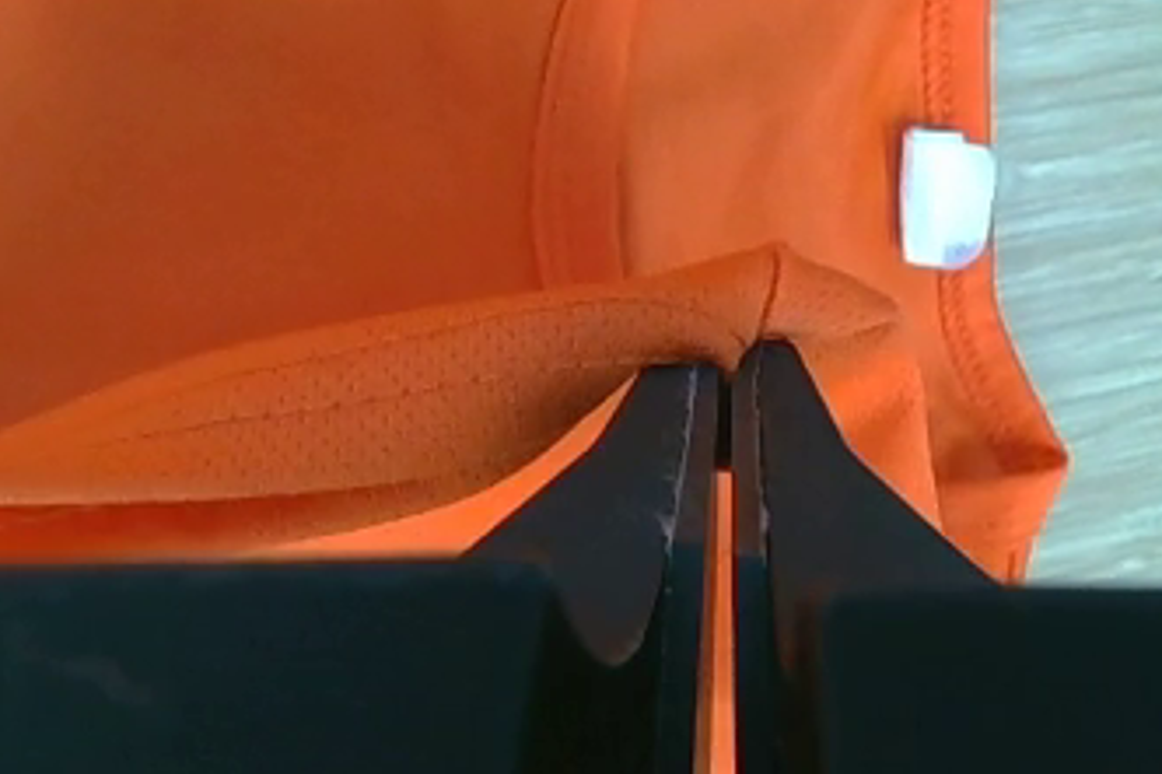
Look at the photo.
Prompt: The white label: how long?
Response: 0.027 m

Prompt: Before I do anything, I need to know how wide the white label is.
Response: 0.018 m

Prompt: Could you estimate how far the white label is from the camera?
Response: 0.264 m

